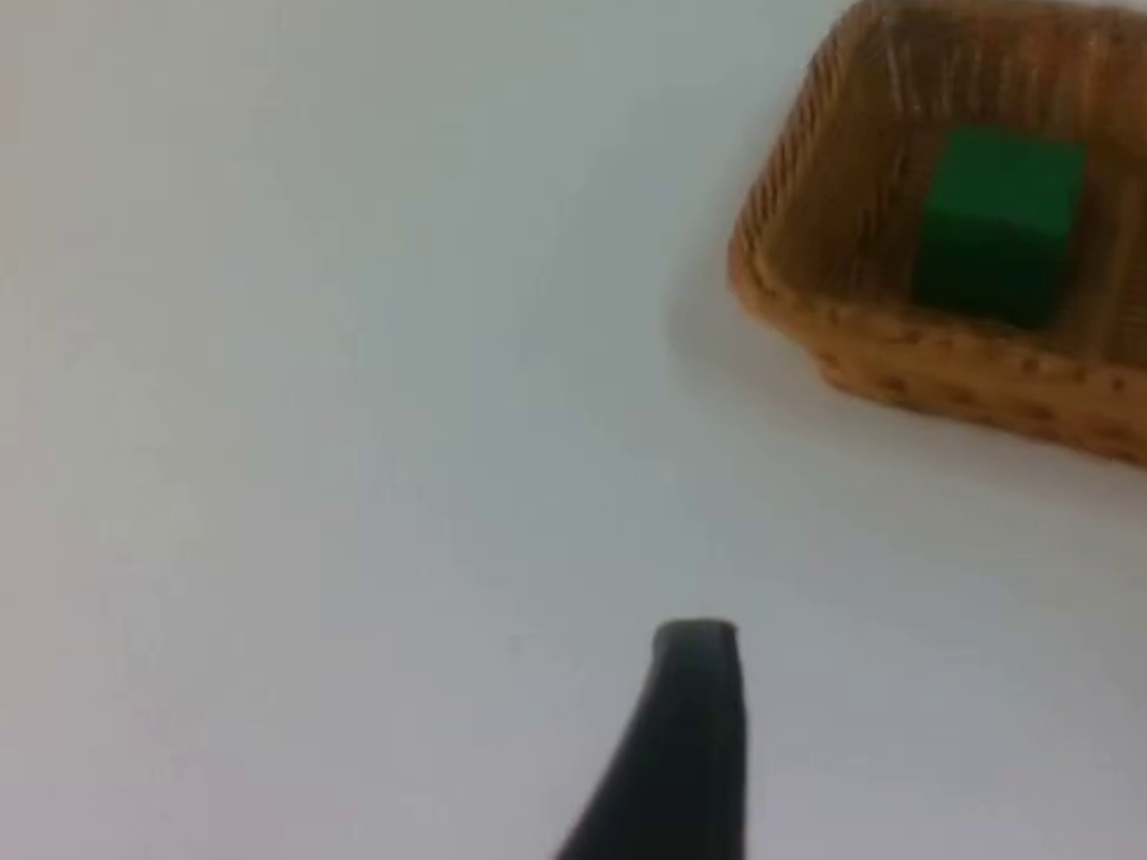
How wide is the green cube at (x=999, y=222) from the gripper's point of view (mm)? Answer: 47 mm.
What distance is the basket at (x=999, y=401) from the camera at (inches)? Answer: 18.7 in.
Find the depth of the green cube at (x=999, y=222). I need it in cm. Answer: 48.4 cm.
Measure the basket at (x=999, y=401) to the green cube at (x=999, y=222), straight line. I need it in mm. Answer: 60 mm.
